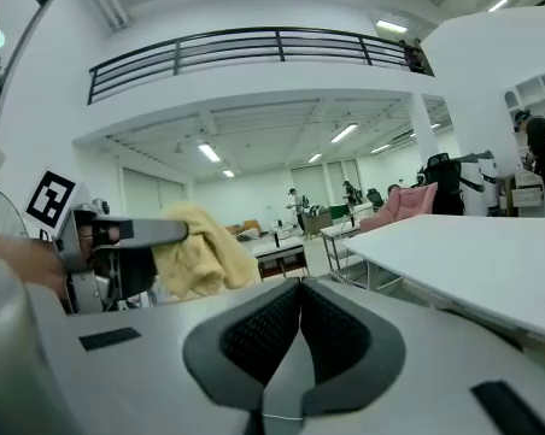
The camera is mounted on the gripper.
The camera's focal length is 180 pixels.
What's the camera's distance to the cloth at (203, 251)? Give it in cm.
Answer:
It's about 24.1 centimetres away.
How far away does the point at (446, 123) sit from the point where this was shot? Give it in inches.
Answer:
It's about 141.2 inches away.
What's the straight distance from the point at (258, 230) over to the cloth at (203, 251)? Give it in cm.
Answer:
727.5 centimetres
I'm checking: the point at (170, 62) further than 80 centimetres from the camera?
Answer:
Yep
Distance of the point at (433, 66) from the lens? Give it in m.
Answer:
The depth is 1.973 metres.
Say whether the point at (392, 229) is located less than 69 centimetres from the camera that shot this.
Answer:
Nope
